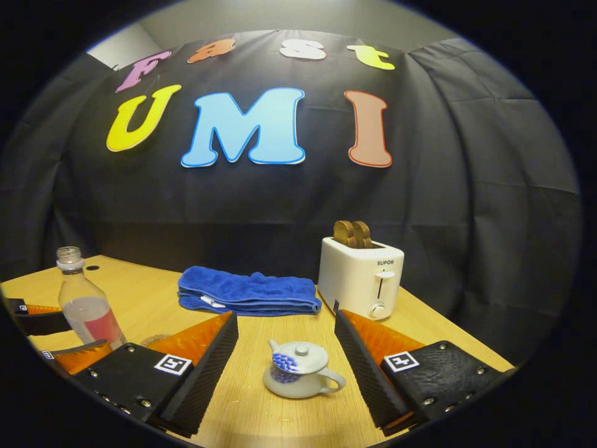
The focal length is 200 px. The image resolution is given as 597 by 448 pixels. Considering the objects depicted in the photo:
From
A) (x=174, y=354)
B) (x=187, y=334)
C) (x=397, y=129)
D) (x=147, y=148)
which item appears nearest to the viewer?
(x=174, y=354)

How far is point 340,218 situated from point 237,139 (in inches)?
14.92

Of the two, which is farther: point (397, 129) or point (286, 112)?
point (397, 129)

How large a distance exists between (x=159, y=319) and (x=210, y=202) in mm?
353

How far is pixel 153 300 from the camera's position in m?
0.324

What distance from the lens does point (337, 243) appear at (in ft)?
1.386

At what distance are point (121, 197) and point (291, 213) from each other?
55.9 cm

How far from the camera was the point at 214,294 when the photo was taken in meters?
0.371

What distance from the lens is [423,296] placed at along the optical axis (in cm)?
51.1

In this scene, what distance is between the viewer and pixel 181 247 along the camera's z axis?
0.500 m

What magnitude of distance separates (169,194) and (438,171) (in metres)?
0.840

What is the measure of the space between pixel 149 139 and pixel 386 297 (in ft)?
2.620

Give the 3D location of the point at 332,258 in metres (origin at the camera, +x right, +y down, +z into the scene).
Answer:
(0.072, 0.082, 0.408)

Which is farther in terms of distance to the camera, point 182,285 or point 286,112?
point 286,112

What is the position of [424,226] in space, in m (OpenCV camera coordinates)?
(0.400, 0.005, 0.540)

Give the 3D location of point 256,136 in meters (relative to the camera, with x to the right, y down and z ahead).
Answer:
(-0.111, -0.274, 0.490)

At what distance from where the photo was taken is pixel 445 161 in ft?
1.638

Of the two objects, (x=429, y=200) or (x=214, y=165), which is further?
(x=429, y=200)

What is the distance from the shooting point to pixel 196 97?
0.465m

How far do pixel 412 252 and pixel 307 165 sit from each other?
44.1 cm

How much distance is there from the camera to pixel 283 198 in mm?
514

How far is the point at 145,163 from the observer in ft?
1.493

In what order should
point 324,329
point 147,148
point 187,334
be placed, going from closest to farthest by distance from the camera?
point 187,334 → point 324,329 → point 147,148
